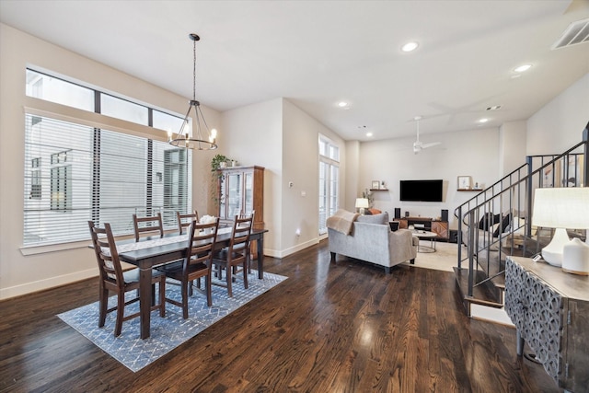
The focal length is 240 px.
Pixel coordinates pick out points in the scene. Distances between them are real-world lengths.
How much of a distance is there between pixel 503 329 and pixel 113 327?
3.85 meters

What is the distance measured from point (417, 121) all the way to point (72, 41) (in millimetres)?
6893

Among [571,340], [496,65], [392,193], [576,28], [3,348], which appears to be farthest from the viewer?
[392,193]

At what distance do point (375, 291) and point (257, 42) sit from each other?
145 inches

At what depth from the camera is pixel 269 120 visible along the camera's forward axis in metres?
4.98

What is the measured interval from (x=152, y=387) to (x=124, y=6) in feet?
11.6

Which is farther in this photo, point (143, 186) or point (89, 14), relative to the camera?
point (143, 186)

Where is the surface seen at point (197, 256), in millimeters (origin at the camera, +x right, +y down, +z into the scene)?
(-1155, 712, 2799)

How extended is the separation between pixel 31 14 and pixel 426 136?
8.78 m

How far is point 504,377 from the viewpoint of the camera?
171cm

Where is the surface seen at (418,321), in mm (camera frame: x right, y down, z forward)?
(1304, 1319, 2479)

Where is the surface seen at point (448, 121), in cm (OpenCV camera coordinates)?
(410, -198, 626)

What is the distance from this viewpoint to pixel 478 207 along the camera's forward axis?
273 centimetres

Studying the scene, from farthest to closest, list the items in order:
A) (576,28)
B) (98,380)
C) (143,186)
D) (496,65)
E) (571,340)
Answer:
(143,186), (496,65), (576,28), (98,380), (571,340)

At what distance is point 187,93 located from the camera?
4684 millimetres

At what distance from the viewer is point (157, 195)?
14.7 feet

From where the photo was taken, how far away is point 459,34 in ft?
9.39

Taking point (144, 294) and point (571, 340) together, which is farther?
point (144, 294)

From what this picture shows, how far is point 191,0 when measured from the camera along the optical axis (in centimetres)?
241

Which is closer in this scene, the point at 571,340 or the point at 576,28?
the point at 571,340

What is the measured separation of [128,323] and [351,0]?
13.0 feet

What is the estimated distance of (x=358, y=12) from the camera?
2531 mm

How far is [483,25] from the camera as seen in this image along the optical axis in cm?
271
